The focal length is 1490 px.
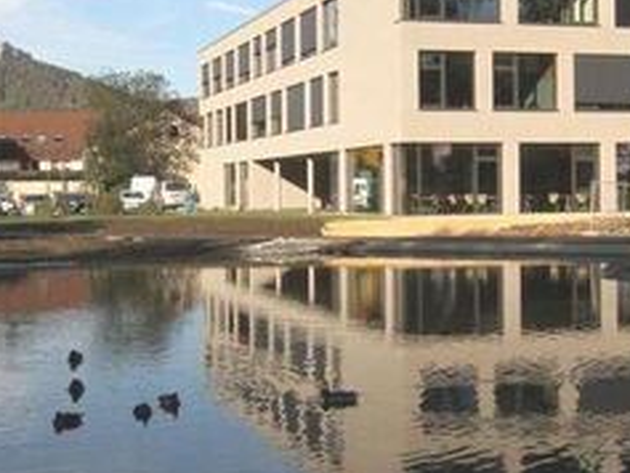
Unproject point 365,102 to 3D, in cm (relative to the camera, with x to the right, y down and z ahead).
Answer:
(201, -536, 5952)

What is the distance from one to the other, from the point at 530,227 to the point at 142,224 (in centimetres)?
1747

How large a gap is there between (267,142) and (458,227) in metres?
27.7

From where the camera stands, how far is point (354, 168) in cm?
6247

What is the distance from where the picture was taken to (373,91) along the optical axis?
58517mm

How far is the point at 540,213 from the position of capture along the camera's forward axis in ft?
179

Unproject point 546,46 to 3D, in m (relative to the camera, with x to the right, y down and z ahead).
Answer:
(8.90, -7.33, 56.68)

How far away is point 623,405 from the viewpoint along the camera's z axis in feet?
45.6

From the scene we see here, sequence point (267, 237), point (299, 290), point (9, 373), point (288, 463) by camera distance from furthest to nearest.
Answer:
point (267, 237)
point (299, 290)
point (9, 373)
point (288, 463)

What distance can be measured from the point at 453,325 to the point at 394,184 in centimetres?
3547

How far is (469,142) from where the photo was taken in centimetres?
5674

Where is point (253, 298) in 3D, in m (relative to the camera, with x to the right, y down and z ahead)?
(-1.08, 1.12, 27.44)

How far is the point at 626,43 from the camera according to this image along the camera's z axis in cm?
5670

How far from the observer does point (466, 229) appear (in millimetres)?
49221

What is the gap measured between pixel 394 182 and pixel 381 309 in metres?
32.6

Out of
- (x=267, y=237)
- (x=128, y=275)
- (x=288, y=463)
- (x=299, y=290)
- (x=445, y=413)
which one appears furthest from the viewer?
(x=267, y=237)

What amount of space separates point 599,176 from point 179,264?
23933mm

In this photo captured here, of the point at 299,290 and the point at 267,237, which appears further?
the point at 267,237

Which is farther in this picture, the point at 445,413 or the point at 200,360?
the point at 200,360

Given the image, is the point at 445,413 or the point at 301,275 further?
the point at 301,275

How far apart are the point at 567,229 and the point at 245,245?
411 inches

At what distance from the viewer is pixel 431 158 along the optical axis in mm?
57483

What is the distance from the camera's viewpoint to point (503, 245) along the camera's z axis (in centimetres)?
4215
